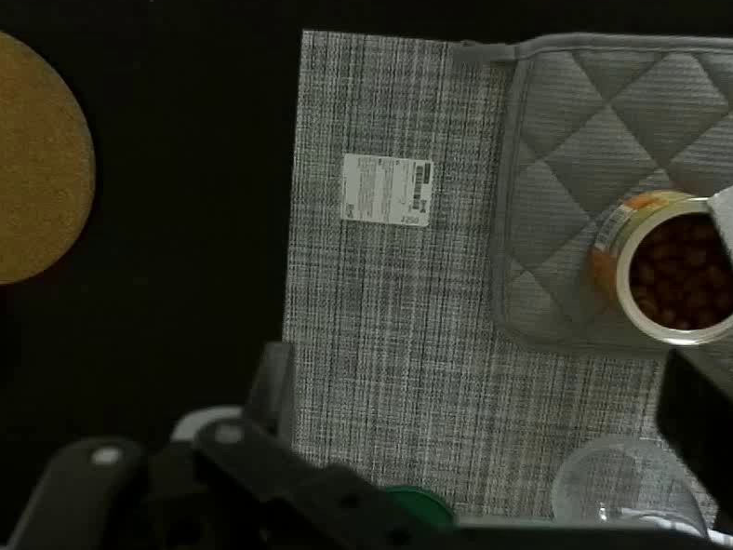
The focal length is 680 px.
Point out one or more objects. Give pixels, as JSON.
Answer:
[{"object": "glass cup", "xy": [621, 482]}]

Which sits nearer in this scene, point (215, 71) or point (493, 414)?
point (215, 71)

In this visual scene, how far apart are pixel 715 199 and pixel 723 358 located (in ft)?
0.424

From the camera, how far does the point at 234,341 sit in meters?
0.505

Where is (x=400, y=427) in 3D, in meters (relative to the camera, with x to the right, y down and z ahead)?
(0.025, 0.115, 0.511)

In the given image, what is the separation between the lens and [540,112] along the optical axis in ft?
1.475

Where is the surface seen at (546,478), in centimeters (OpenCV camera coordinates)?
(13.4, 15.3, 51.0)

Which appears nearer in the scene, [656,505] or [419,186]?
[419,186]

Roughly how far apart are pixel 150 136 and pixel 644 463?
425 millimetres

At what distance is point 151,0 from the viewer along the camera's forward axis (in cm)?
45.3

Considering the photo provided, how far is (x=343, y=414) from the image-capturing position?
51.2cm

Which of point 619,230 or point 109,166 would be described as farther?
point 109,166

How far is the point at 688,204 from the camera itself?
0.403 metres

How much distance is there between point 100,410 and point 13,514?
0.132 meters

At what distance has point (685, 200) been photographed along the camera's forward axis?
406 mm

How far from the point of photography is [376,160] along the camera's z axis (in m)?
0.466

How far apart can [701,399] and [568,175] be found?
1.093 ft

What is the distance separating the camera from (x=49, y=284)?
1.662 feet
